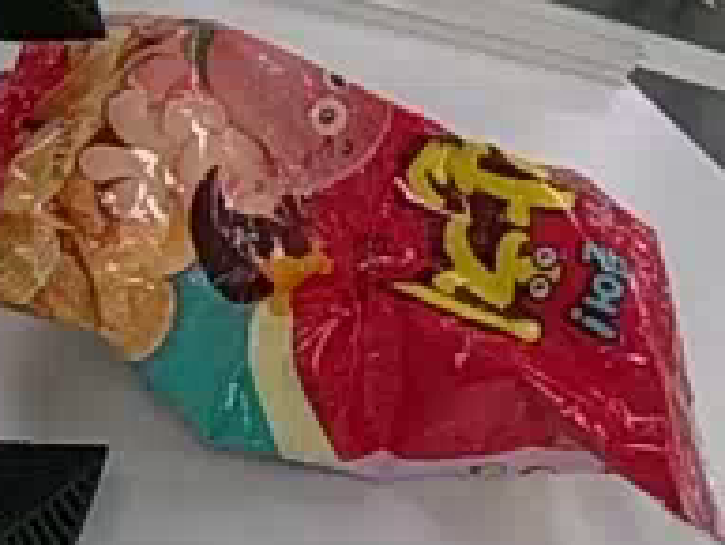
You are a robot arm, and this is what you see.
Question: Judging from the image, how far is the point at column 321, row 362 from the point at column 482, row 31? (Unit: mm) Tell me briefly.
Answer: That's roughly 410 mm.

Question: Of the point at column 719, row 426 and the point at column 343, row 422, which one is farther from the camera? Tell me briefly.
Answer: The point at column 719, row 426.

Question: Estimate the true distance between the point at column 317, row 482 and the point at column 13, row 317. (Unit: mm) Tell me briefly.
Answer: Approximately 99 mm.

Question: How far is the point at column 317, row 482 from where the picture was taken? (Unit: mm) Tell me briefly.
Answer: Approximately 233 mm.

